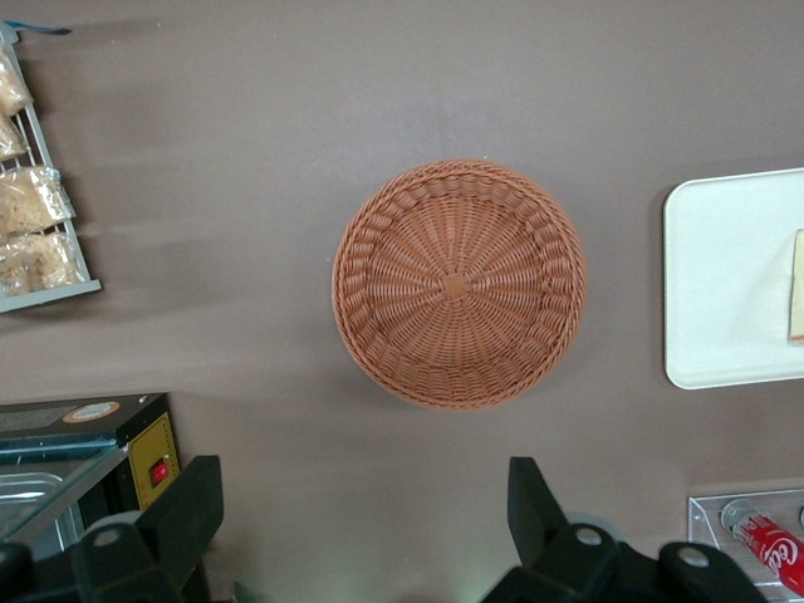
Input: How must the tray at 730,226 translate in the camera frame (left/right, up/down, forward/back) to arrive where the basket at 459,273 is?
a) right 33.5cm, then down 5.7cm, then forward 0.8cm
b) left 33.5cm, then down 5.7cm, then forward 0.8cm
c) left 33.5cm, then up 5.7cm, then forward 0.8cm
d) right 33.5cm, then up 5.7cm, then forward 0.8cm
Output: b) left 33.5cm, then down 5.7cm, then forward 0.8cm
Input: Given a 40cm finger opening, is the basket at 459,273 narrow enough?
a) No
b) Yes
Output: b) Yes
